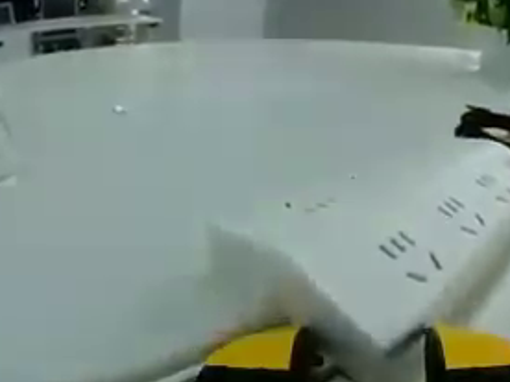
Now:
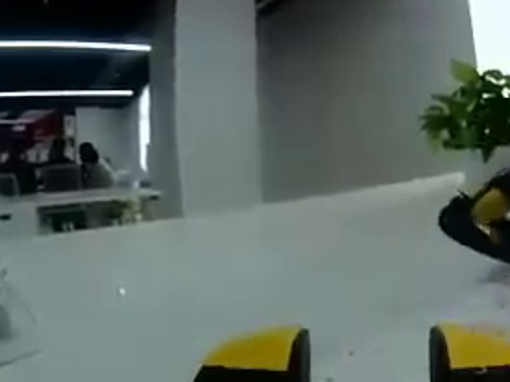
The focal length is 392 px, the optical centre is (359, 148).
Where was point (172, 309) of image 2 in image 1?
[171, 132]
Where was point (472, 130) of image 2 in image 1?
[501, 10]
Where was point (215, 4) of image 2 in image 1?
out of view
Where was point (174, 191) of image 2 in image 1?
[174, 20]
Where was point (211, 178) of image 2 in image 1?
[214, 12]
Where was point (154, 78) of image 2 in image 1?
out of view
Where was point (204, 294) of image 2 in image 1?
[207, 119]
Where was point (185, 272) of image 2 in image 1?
[186, 95]
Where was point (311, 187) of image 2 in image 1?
[313, 36]
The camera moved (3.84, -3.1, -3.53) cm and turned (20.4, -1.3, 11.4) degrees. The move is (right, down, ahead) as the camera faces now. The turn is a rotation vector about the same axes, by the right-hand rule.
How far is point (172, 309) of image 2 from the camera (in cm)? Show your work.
Same point in image 1: (171, 132)
Lens distortion: too large to triangulate
Estimated depth ≈ 32.6 cm
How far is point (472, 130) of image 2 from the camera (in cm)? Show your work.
Same point in image 1: (501, 10)
Lens distortion: too large to triangulate
Estimated depth ≈ 95.3 cm
